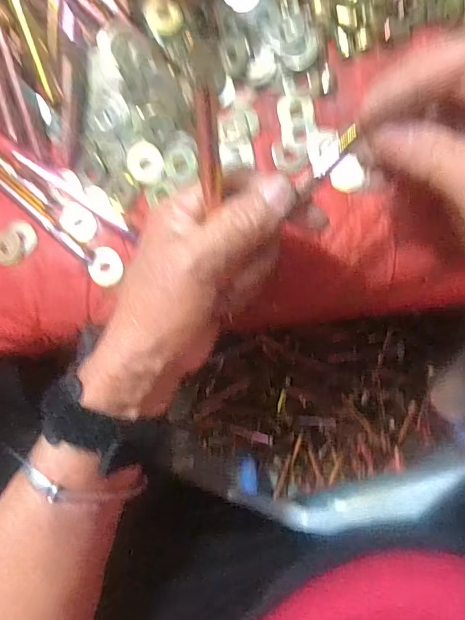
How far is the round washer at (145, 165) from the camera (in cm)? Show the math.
Edges: (144, 139), (144, 185)
Actual span ≈ 2.9 cm
Span in pixels = 185 - 139 = 46 px
Focal length ≈ 450 px
Depth = focal length · actual span / span in pixels = 450 · 2.9 / 46 = 28.4 cm
